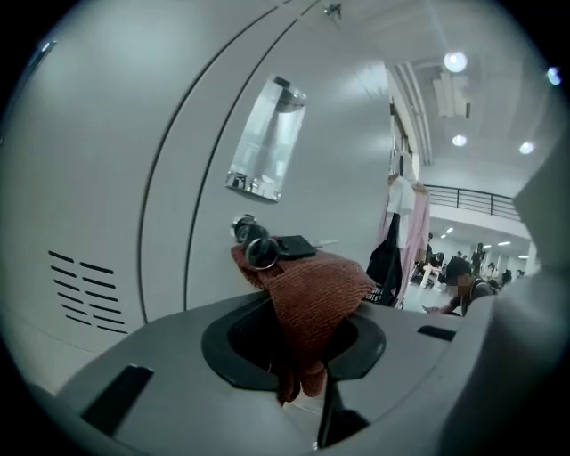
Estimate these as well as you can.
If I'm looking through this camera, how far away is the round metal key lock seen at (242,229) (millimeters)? 90 millimeters.
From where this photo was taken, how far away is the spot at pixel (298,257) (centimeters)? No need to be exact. 9 centimeters.
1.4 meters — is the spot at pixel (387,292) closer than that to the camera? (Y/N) Y.
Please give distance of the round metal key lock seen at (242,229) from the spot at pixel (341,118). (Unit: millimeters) 167 millimeters.
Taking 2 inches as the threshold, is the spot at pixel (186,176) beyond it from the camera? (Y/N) Y.
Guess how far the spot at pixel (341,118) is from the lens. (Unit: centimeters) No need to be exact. 13 centimeters.
